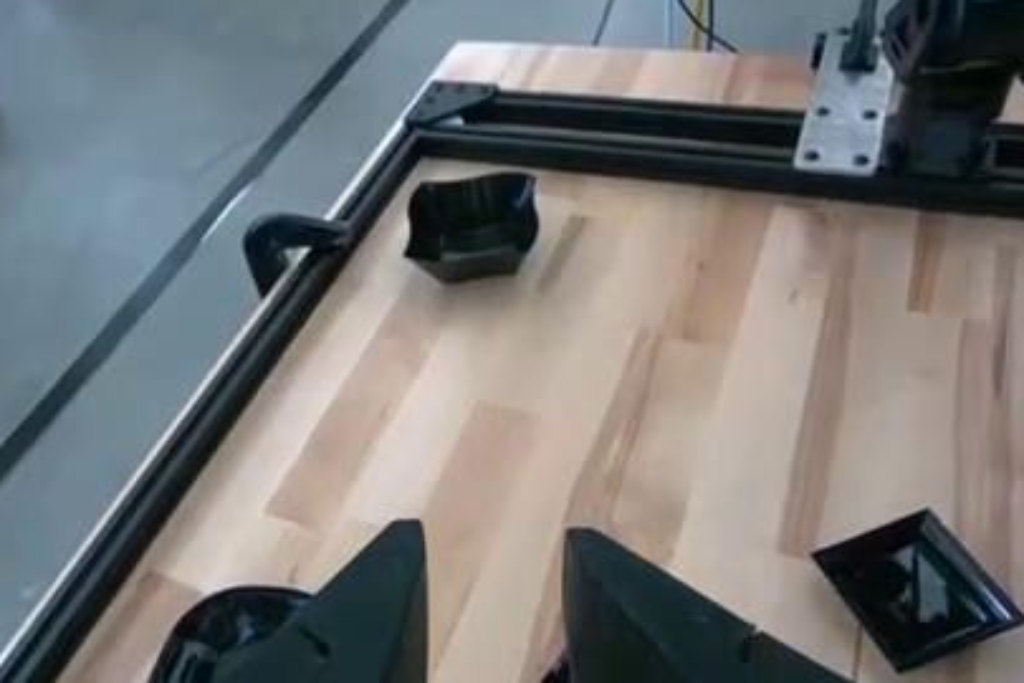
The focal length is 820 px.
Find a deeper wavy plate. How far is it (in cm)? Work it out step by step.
Pixel: (471, 223)
Opposite edges: (411, 232), (537, 222)
Apparent size = √((537 − 411)² + (232 − 222)²) = 126 px
Real size ≈ 8.6 cm
Distance from the camera = focal length × real size ÷ apparent size = 820 × 8.6 ÷ 126 = 56.0 cm
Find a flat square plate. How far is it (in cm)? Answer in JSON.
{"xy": [914, 588], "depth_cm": 36.4}
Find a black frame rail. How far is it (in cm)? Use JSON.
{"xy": [243, 385], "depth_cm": 52.2}
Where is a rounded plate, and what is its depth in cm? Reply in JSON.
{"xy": [218, 643], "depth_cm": 39.3}
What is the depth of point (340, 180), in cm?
217.6
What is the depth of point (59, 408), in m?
1.81
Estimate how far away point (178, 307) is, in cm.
196.0
